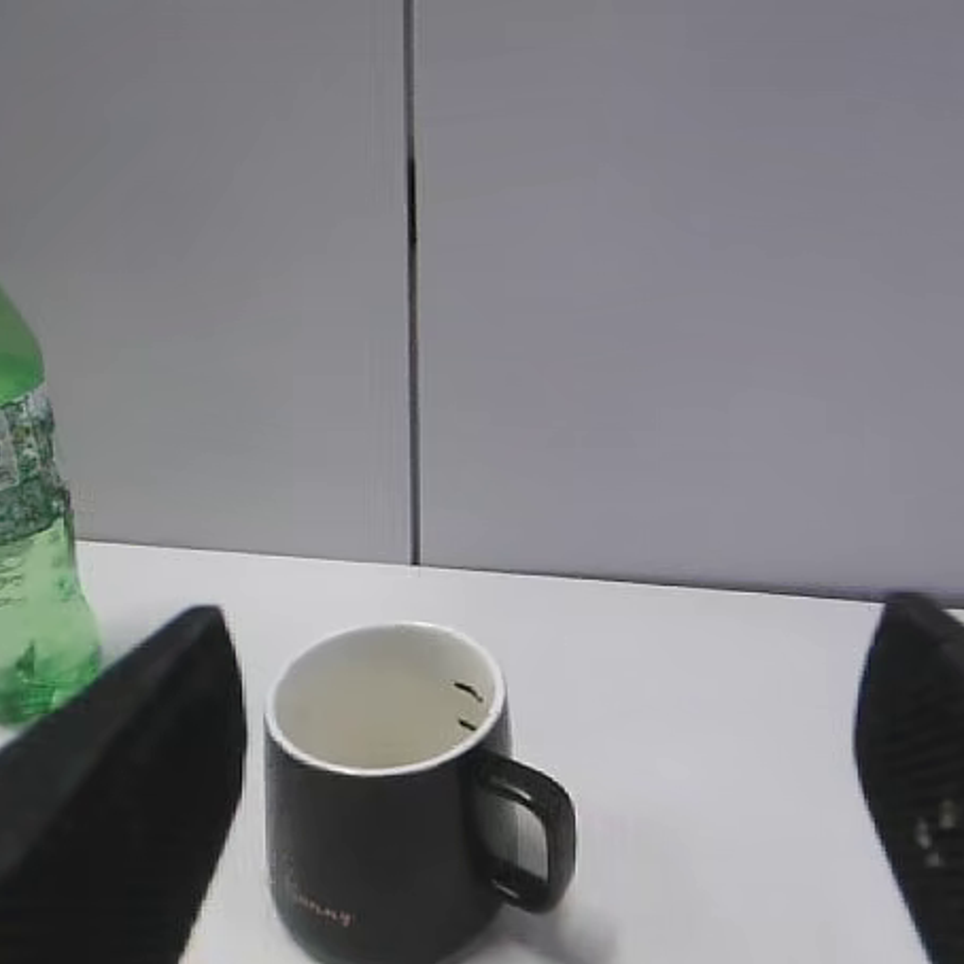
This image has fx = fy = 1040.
How far should the jaws open to grab the squat black ceramic mug in centimeters? Digits only. 9.0
Range to the squat black ceramic mug in centimeters? Digits only. 31.5
